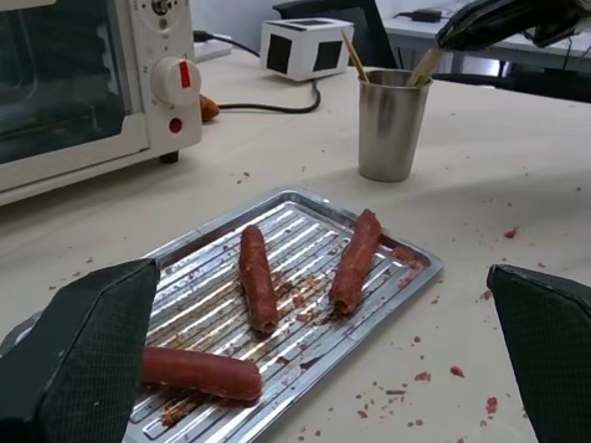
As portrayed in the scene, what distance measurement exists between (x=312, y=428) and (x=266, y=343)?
57 mm

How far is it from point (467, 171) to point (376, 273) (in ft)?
0.69

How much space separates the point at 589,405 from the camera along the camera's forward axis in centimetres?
7.0

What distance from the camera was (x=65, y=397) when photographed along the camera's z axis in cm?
6.0

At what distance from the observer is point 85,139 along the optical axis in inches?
14.73

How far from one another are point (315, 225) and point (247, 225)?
0.05 meters

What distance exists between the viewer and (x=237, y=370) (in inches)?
8.54

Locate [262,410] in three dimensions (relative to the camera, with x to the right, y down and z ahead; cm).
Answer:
(-1.5, 8.3, 21.0)

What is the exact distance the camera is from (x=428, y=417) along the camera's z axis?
0.22 metres

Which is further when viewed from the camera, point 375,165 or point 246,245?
point 375,165

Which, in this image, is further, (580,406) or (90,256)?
(90,256)

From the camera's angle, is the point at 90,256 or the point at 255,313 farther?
the point at 90,256

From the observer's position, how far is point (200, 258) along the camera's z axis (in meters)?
0.32

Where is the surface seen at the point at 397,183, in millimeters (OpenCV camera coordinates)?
(92, -34, 445)

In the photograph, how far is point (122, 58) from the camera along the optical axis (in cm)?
38.1

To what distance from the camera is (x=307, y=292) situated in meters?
0.29

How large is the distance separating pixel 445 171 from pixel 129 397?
1.408 feet
